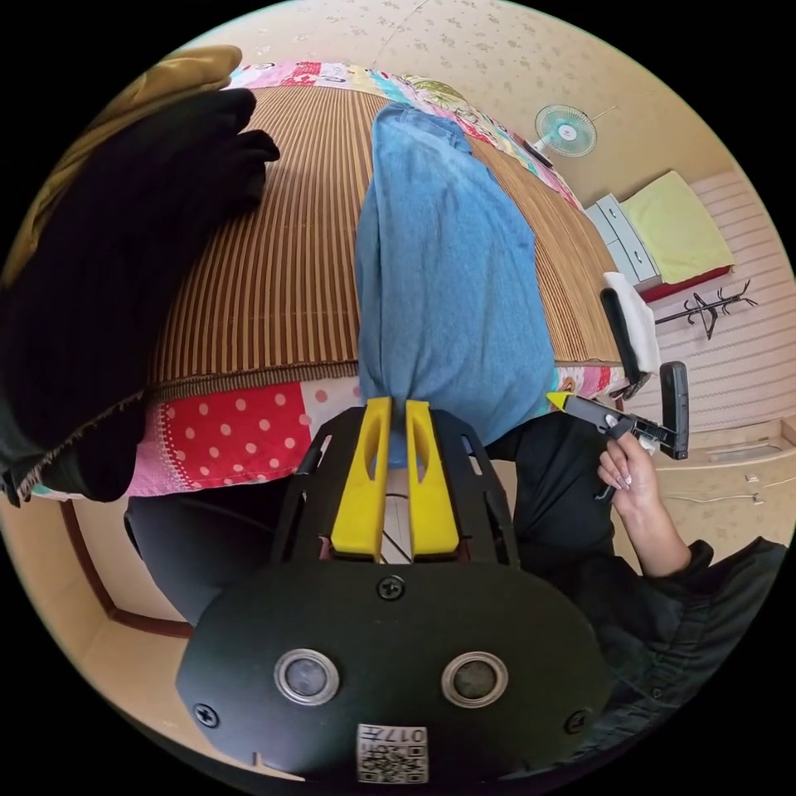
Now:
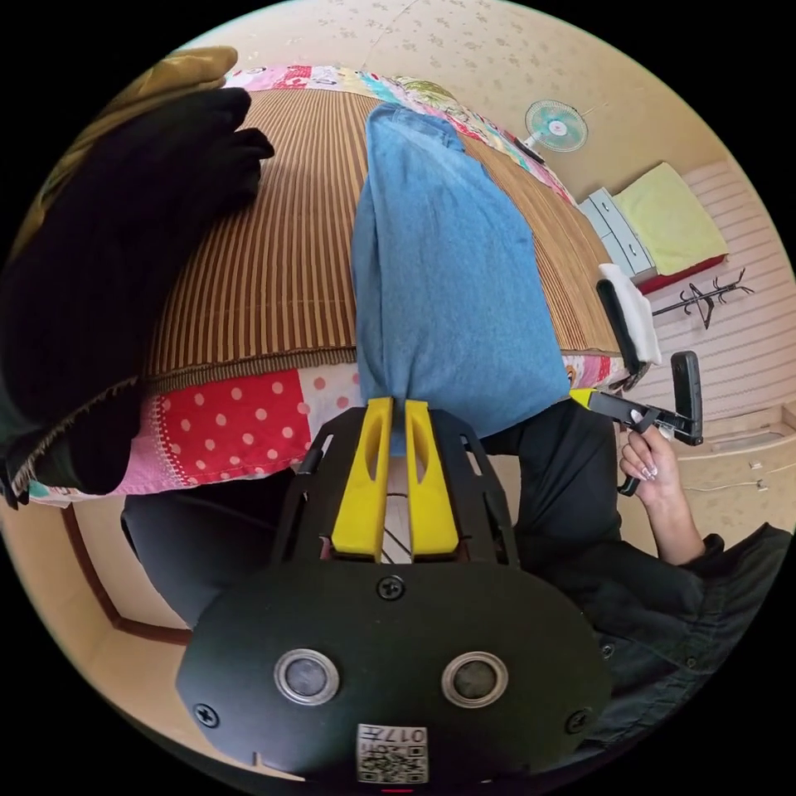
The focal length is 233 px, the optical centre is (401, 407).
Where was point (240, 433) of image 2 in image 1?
[243, 442]
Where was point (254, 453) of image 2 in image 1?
[256, 461]
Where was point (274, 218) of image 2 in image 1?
[278, 225]
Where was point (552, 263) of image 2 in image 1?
[556, 271]
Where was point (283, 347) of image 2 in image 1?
[286, 359]
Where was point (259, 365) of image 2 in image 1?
[262, 377]
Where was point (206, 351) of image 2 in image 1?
[211, 361]
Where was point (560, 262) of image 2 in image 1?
[565, 270]
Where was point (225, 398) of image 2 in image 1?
[230, 408]
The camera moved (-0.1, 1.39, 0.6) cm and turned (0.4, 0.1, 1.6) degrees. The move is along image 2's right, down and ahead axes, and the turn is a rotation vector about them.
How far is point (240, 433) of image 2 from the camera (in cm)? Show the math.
Match in image 1: (243, 442)
Lens distortion: too large to triangulate
Depth by eye: about 17.4 cm
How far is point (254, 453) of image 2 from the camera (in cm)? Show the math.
Match in image 1: (256, 461)
Lens distortion: too large to triangulate
Depth by eye: about 18.3 cm
